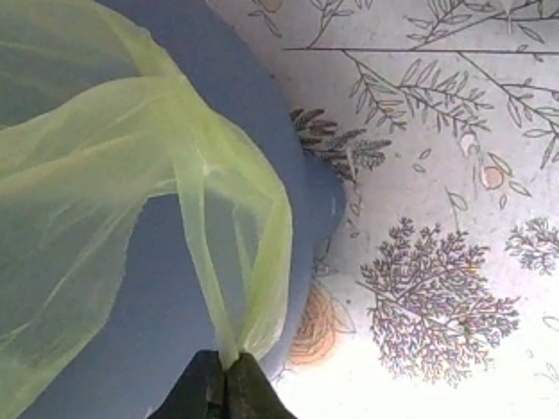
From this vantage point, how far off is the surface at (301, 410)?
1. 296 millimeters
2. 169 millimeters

1

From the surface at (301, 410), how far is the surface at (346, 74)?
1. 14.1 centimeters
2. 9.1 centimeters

1

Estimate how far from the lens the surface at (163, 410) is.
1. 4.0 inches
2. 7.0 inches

1

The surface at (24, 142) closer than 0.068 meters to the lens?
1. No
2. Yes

1

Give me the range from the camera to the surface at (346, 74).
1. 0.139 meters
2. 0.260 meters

2

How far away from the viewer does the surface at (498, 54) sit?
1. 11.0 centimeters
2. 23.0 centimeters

2

